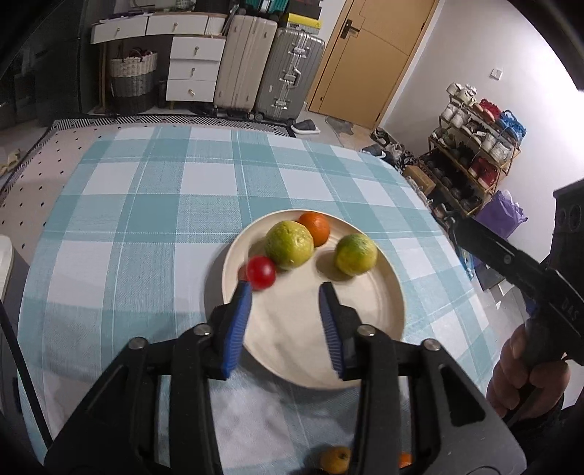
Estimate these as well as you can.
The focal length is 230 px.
1. Explaining to a person looking back at the camera: is the glossy small red fruit at pixel (260, 272) on their left or right relative to the greener round fruit at pixel (356, 254)?
right
2. To correct an aim that landed on the greener round fruit at pixel (356, 254) when the glossy small red fruit at pixel (260, 272) was the target, which way in the image should it move, right or left?
left
